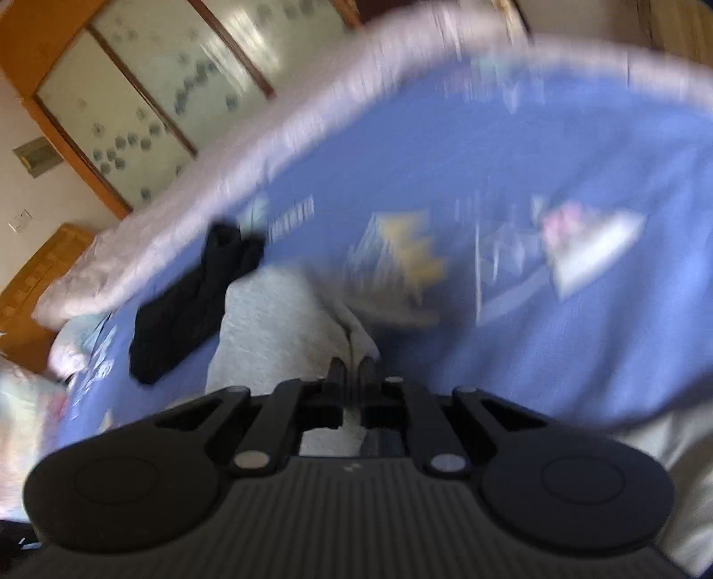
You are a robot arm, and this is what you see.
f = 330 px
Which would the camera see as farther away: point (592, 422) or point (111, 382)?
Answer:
Point (111, 382)
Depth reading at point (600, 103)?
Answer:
9.4 in
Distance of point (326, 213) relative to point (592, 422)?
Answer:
14.5 in
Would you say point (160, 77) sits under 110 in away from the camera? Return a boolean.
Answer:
True
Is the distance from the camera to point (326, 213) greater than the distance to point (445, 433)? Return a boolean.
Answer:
True
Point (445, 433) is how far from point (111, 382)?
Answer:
26.4 in
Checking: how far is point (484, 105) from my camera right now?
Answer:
14.6 in
